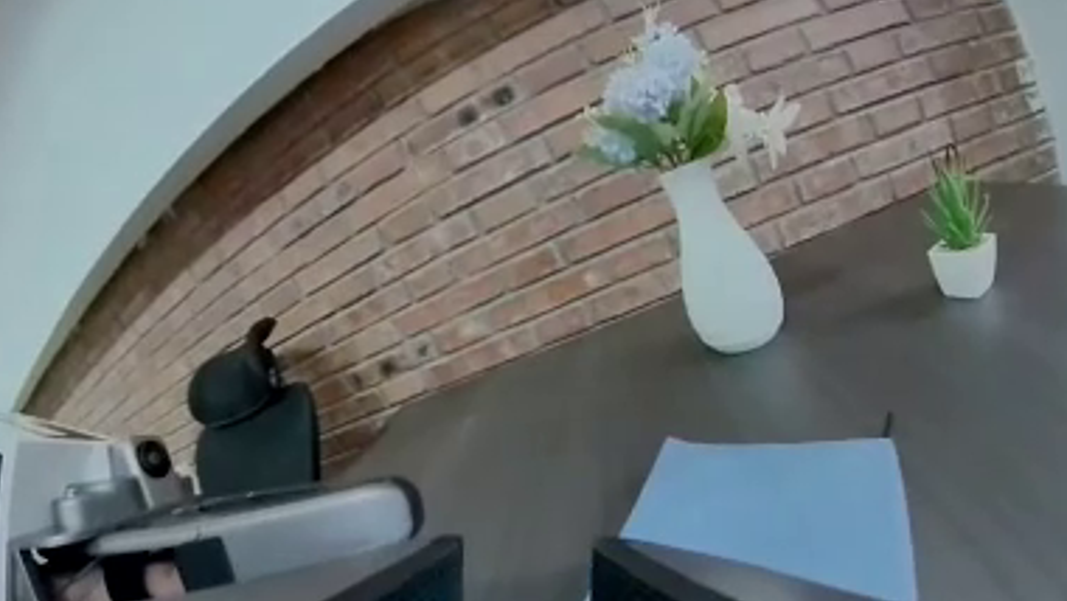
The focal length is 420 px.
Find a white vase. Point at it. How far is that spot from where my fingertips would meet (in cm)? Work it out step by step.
Where the fingertips would meet: at (510, 529), depth ≈ 10.7 cm
White vase: at (731, 293), depth ≈ 39.8 cm
Ahead = object depth - fingertip depth = 39.8 - 10.7 = 29.1 cm
Right of the fingertips ≈ 20.0 cm
Down from the fingertips ≈ -9.0 cm
Straight-line distance = sqrt(ahead^2 + right^2 + down^2) = sqrt(29.1^2 + 20.0^2 + (-9.0)^2) = 36.4 cm
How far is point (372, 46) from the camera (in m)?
0.661
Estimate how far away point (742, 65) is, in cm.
58.8
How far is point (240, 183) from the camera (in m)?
0.774
